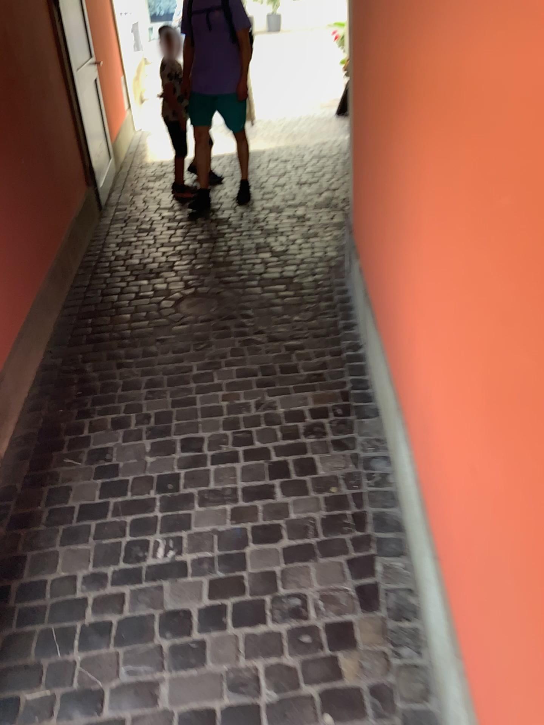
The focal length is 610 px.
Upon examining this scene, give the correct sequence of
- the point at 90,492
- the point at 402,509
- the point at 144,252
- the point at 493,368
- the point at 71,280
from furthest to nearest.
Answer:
1. the point at 144,252
2. the point at 71,280
3. the point at 90,492
4. the point at 402,509
5. the point at 493,368

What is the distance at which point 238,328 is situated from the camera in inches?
119

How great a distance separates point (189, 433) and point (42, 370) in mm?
887

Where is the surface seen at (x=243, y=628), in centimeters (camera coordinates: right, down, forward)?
(-7, 72, 159)

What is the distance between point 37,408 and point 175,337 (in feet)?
2.44

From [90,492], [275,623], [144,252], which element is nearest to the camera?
[275,623]

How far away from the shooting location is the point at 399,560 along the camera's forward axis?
1.75 meters

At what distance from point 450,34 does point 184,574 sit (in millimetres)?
1500

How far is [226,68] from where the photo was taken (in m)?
4.45

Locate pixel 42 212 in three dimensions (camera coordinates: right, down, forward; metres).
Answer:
(-1.21, -0.75, 3.20)

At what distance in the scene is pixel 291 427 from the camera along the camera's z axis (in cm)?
232

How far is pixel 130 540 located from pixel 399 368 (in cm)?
100

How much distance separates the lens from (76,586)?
68.3 inches

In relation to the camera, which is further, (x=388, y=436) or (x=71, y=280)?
(x=71, y=280)

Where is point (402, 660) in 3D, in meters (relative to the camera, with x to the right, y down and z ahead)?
(0.32, 0.75, 1.49)

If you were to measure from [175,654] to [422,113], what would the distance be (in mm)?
1462

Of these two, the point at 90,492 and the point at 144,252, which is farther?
the point at 144,252

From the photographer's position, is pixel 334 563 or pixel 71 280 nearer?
pixel 334 563

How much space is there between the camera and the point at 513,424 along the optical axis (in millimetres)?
852

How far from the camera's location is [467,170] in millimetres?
1056

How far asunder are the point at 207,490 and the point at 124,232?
285 cm

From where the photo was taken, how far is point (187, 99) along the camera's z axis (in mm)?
4660

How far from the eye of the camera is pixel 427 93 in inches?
53.3
